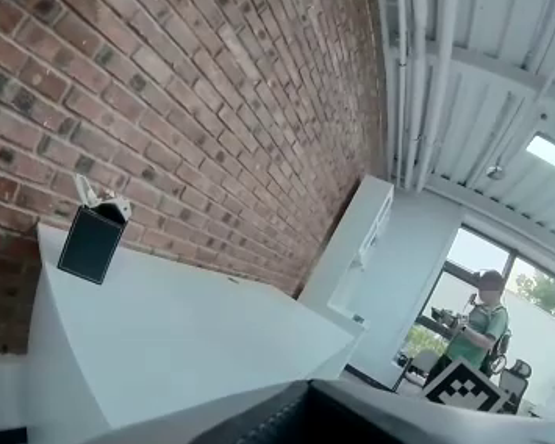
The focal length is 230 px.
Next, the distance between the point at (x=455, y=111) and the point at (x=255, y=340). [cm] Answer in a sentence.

The point at (x=455, y=111) and the point at (x=255, y=340) are 251.7 centimeters apart.

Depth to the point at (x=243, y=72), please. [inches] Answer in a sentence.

The z-distance from the camera to the point at (x=243, y=72) is 30.0 inches.

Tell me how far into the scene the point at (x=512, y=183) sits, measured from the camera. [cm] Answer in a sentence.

From the lens, the point at (x=512, y=183) is about 193.6 centimeters away.

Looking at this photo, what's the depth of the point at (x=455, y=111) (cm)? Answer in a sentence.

The point at (x=455, y=111) sits 180.5 centimeters from the camera.

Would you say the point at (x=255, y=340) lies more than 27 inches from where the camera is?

No.

